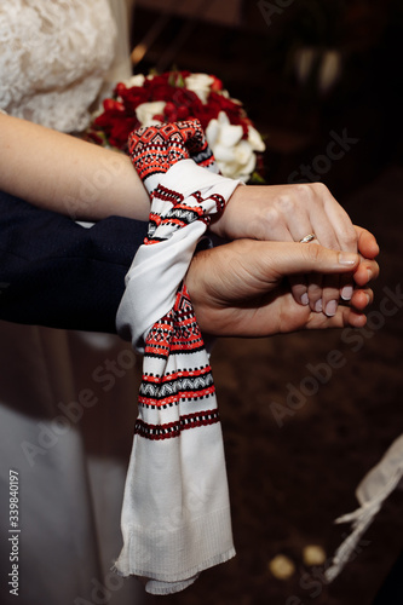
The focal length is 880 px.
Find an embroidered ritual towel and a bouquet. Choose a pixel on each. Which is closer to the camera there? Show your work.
Embroidered ritual towel: pixel (173, 372), depth: about 77.7 cm
Bouquet: pixel (179, 108), depth: about 97.7 cm
Depths: 77.7 < 97.7
Closer to the camera: embroidered ritual towel
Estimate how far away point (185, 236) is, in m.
0.77
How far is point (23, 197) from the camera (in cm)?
85.5
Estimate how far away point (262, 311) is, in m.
0.85
